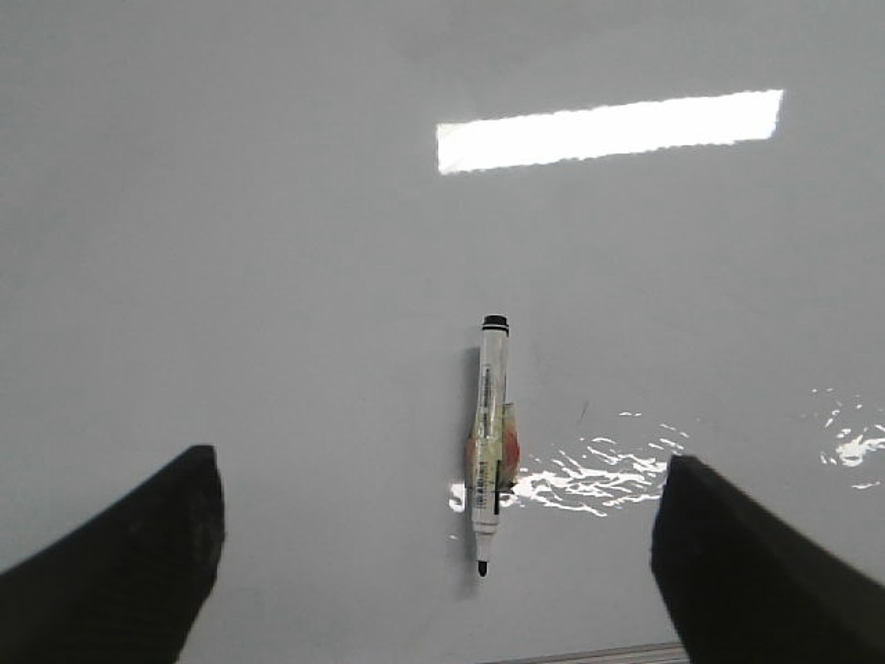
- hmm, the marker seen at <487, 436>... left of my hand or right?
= right
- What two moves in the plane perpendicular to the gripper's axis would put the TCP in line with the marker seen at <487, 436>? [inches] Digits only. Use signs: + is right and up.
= (1.1, -4.9)
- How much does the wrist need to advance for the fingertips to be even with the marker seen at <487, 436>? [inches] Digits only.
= 8.8
